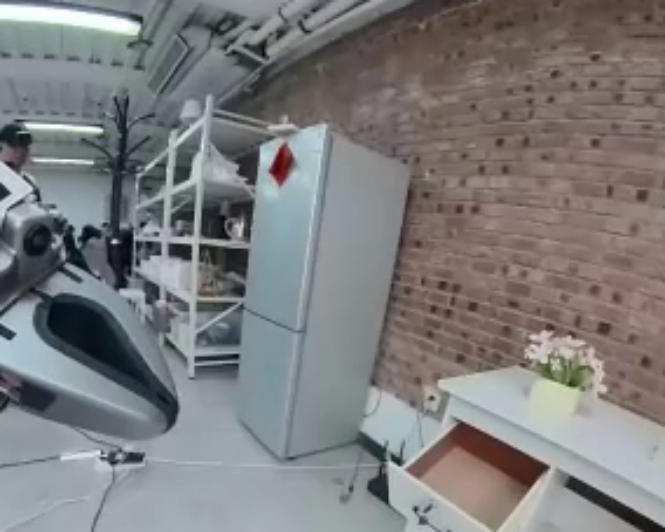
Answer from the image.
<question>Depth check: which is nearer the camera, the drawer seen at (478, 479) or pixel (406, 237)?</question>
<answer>The drawer seen at (478, 479)</answer>
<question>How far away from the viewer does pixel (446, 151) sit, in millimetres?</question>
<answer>1787 millimetres</answer>
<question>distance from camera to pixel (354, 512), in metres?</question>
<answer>1.257 metres</answer>
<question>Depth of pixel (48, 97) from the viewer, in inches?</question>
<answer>163.9 inches</answer>
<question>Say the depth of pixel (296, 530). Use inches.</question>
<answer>42.8 inches</answer>
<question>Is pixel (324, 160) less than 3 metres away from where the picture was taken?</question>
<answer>Yep</answer>
